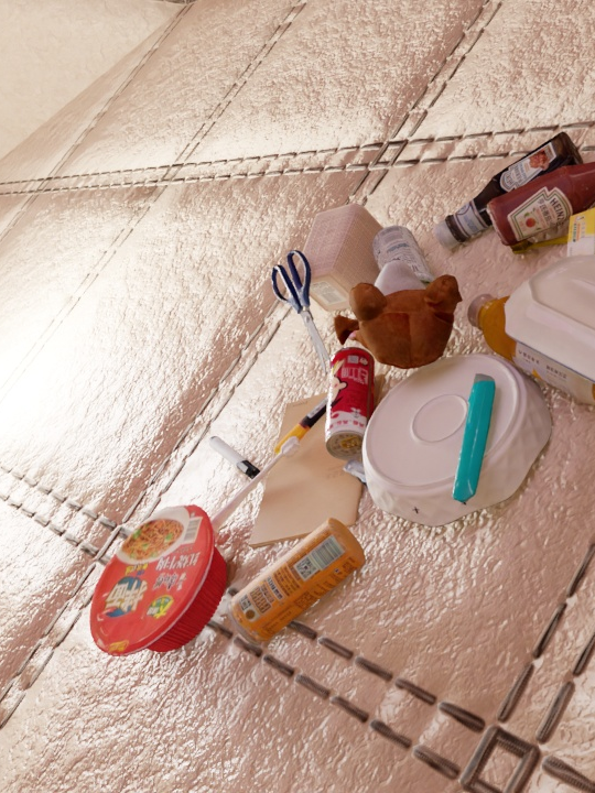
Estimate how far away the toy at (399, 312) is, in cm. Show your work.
Edges: (335, 315), (446, 348)
True span across the line of sight ≈ 12.6 cm
Span in the image = √((446 - 335)² + (348 - 315)²) = 116 px
Focal length ≈ 1010 px
Distance = focal length × true span / span in the image = 1010 × 12.6 / 116 = 109.7 cm
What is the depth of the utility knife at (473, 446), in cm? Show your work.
Edges: (485, 374), (463, 503)
True span across the line of sight ≈ 12.4 cm
Span in the image = √((485 - 463)² + (503 - 374)²) = 131 px
Distance = focal length × true span / span in the image = 1010 × 12.4 / 131 = 95.6 cm
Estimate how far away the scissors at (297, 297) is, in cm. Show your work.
Edges: (299, 251), (325, 369)
True span across the line of sight ≈ 15.7 cm
Span in the image = √((325 - 299)² + (369 - 251)²) = 121 px
Distance = focal length × true span / span in the image = 1010 × 15.7 / 121 = 131.0 cm
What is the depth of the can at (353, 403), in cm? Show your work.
Edges: (356, 346), (347, 460)
True span across the line of sight ≈ 13.0 cm
Span in the image = √((356 - 347)² + (460 - 346)²) = 114 px
Distance = focal length × true span / span in the image = 1010 × 13.0 / 114 = 115.2 cm
